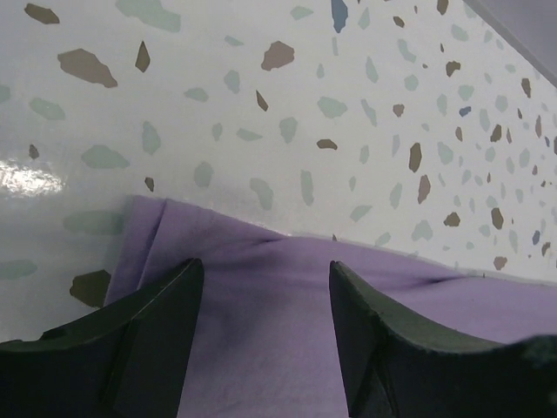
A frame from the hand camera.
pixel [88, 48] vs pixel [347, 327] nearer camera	Pixel [347, 327]
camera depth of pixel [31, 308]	4.9 inches
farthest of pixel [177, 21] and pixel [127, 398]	Pixel [177, 21]
